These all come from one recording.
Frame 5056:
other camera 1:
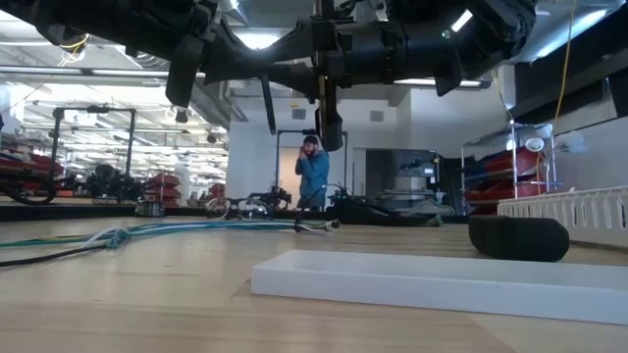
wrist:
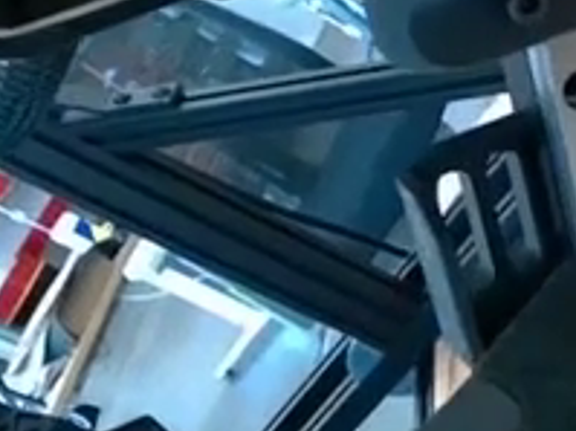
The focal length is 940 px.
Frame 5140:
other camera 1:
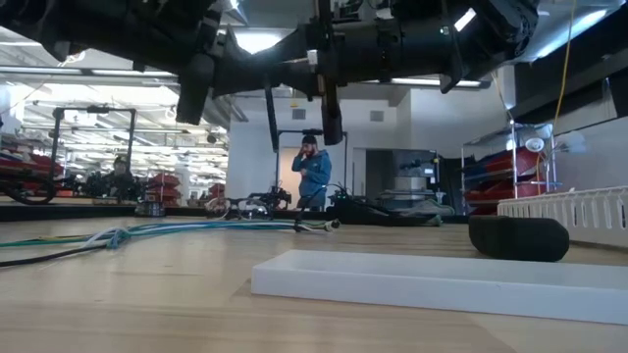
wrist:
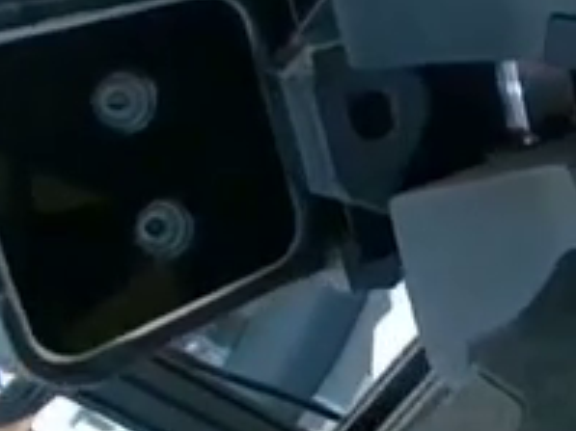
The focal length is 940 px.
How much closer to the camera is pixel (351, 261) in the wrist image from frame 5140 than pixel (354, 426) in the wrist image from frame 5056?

47.4 centimeters

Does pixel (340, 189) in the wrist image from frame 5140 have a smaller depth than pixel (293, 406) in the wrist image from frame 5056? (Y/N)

Y

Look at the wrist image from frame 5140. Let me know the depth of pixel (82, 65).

13.0 centimeters

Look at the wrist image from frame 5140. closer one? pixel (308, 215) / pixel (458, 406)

pixel (458, 406)

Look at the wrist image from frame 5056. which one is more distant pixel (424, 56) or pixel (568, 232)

pixel (568, 232)

